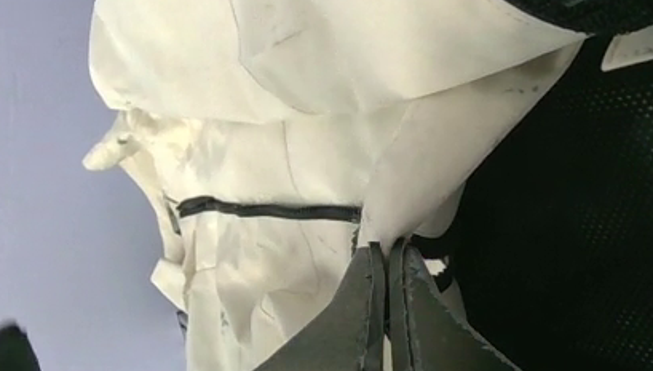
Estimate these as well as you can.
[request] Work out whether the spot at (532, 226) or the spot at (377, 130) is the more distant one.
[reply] The spot at (377, 130)
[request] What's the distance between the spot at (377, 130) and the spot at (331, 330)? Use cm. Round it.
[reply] About 21 cm
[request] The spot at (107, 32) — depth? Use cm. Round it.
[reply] About 48 cm
